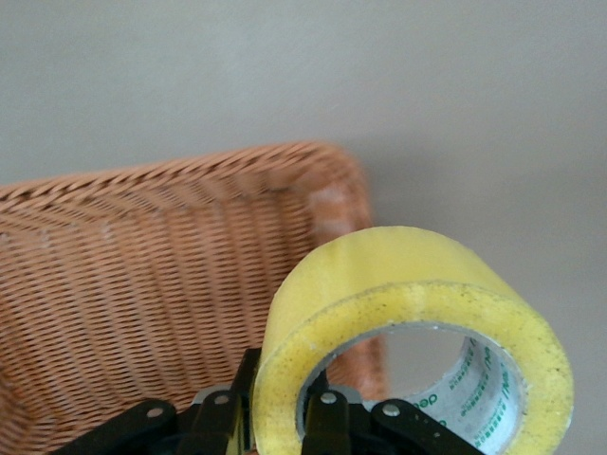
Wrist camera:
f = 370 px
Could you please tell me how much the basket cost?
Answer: I'm sorry, but the photo can't tell me the basket's price.
The tape near (408,274) is how far from the spot at pixel (297,120)? Round it.
Answer: 8 inches.
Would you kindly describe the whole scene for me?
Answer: A brown woven basket sits at the left against a plain, pale grey background. In front of it, towards the lower right, is a roll of yellow tape with green print on the inside of its white core. Black gripper parts with metal screws reach in from the bottom edge.
Tell me the distance from the camera to the spot at pixel (29,434). Round it.
Answer: 12 inches.
Is the spot at pixel (408,421) nearer to the point the photo was taken from than the spot at pixel (297,120)?
Answer: Yes.
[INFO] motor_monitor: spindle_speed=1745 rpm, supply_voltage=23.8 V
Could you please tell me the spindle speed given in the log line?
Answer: It is 1745 rpm.
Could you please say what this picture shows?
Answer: It shows a roll of yellow tape by black gripper fingers, with a brown woven basket behind it on a plain grey surface.
Check which of the tape near (408,274) and the spot at pixel (384,38) is farther from the camera.
Answer: The spot at pixel (384,38).
